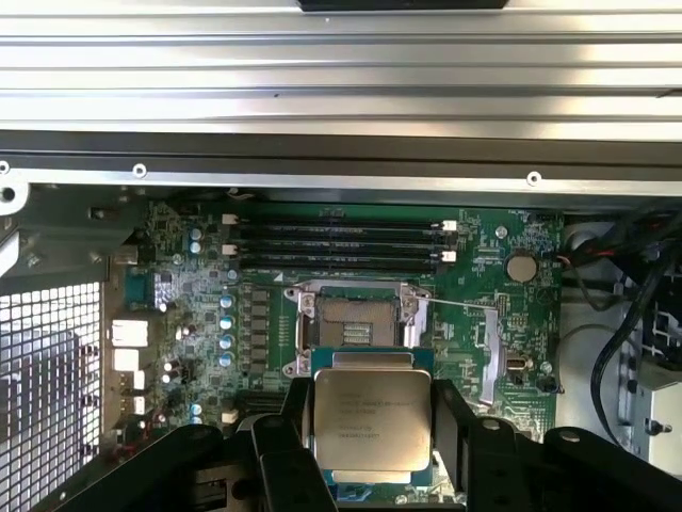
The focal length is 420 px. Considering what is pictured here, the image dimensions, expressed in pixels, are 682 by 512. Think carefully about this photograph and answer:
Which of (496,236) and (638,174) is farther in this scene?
(496,236)

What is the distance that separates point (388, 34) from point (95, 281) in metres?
0.269

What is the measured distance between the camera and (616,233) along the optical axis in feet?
0.963

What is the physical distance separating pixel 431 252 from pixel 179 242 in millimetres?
179

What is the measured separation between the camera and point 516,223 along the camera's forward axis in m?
0.295

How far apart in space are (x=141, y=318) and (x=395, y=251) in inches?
7.06

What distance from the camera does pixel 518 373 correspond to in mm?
289

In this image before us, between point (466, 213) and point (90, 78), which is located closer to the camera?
point (466, 213)

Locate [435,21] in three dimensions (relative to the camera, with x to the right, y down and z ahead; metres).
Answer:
(0.071, -0.179, 0.311)

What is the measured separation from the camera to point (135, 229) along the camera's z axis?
0.968 feet

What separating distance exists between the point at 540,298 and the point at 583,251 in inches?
1.68

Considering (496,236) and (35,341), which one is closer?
(35,341)

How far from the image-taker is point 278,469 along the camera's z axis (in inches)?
3.20

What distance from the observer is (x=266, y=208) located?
0.299m

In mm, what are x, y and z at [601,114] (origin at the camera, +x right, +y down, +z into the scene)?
(194, -109, 308)

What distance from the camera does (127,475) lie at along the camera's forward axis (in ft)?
0.272

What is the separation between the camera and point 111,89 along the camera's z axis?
1.060 feet

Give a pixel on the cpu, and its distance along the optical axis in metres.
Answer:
(373, 421), 0.136 metres
